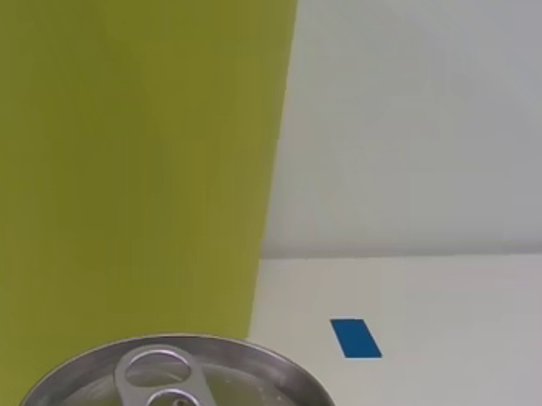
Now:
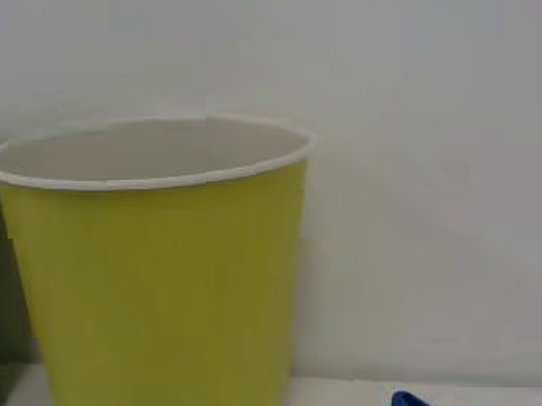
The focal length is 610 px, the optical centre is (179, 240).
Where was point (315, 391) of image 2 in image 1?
[275, 271]
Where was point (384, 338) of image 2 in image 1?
[359, 199]
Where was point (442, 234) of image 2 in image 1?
[437, 49]
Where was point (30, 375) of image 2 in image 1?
out of view
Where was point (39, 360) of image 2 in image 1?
out of view
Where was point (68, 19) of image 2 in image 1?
out of view
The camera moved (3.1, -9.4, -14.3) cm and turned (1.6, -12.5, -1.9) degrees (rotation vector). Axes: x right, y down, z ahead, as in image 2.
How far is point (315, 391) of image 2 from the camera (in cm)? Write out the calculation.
In image 1: (275, 271)
Lens distortion: small
Without the rotation = (275, 271) rotated by (-1.6, 12.5, 1.9) degrees = (417, 296)
Shift in x = 417 − 315 = 102 px
Pixels from centre = 417 − 179 = 238 px
Depth = (focal length × move right − pixels from centre × move ahead) ÷ shift = (610 × 3.1 − 238 × (-14.3)) ÷ 102 = (1891 − (-3403.4)) ÷ 102 = 5294.4 ÷ 102 = 51.9 cm
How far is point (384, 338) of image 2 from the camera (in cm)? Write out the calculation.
In image 1: (359, 199)
Lens distortion: small
Without the rotation = (359, 199) rotated by (-1.6, 12.5, 1.9) degrees = (517, 222)
Shift in x = 517 − 384 = 133 px
Pixels from centre = 517 − 179 = 338 px
Depth = (focal length × move right − pixels from centre × move ahead) ÷ shift = (610 × 3.1 − 338 × (-14.3)) ÷ 133 = (1891 − (-4833.4)) ÷ 133 = 6724.4 ÷ 133 = 50.6 cm
